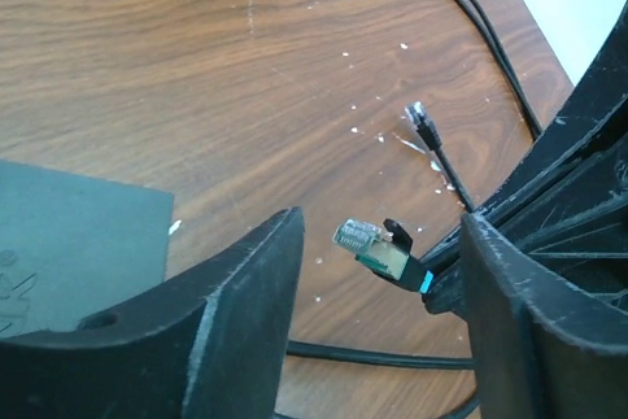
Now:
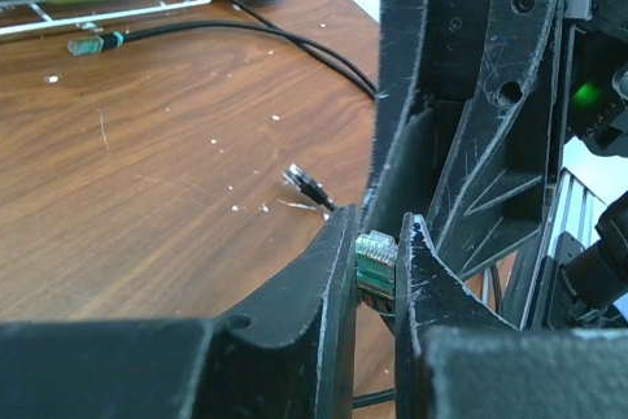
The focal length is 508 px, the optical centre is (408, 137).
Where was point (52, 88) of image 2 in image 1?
out of view
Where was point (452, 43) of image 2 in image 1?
moved
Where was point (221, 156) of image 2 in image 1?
[349, 71]
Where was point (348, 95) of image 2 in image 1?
[471, 42]
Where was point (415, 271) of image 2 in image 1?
on the gripper
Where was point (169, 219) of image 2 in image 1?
[295, 124]
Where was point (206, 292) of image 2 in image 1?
[317, 209]
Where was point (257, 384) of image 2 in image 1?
on the gripper
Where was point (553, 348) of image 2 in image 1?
on the gripper
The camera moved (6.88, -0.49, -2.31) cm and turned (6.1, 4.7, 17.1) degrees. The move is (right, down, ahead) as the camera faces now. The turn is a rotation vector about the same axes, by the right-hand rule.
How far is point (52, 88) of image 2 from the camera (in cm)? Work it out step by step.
Same point in image 1: out of view, so can't triangulate
Estimated depth ≈ 35.7 cm
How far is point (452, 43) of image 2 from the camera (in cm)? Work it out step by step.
Same point in image 1: it moved, so can't triangulate
Estimated depth ≈ 20.1 cm
